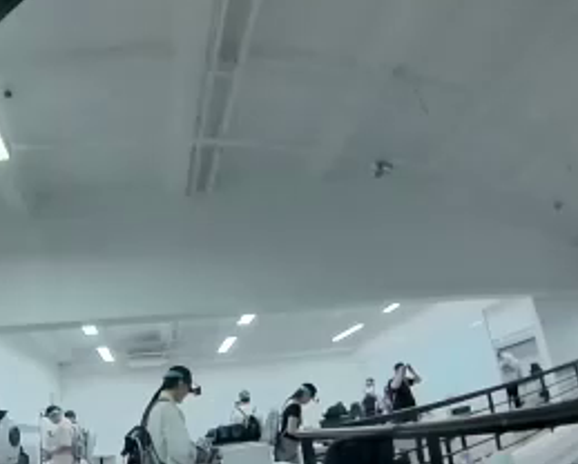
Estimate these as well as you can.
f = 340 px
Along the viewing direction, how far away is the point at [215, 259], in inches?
The depth is 124.6 inches.

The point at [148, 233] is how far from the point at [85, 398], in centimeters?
Best guess: 336.5 centimeters.

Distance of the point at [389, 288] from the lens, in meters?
The depth is 3.737 meters.

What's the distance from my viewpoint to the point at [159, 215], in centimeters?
319.2 centimeters from the camera.

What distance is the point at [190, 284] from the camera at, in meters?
About 2.965 meters from the camera.

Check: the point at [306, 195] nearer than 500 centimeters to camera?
Yes.

